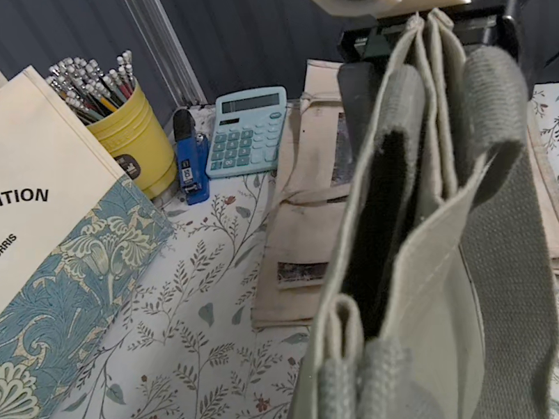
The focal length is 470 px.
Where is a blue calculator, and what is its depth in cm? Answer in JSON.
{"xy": [253, 113], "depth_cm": 73.7}
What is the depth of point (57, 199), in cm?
52.7
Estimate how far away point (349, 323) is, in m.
0.08
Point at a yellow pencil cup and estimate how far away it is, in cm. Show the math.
Position in the image: (131, 136)
Endpoints: (116, 111), (170, 184)
Apparent span = sqrt((170 - 116)^2 + (184 - 111)^2) = 91 px
Real span: about 12.1 cm
Distance from the camera = focal length * real span / apparent span = 470 * 12.1 / 91 = 62.5 cm
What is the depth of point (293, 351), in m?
0.49
